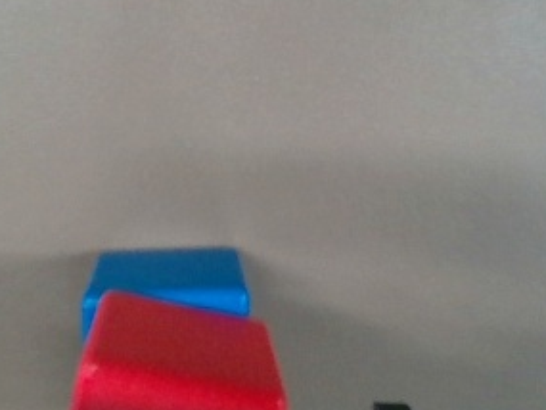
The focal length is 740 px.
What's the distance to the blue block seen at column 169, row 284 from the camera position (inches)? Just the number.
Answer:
9.0
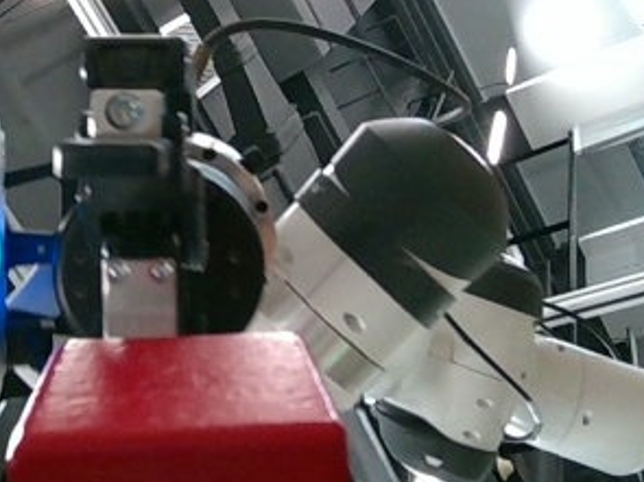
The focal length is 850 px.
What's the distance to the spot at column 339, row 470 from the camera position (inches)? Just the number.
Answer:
5.4
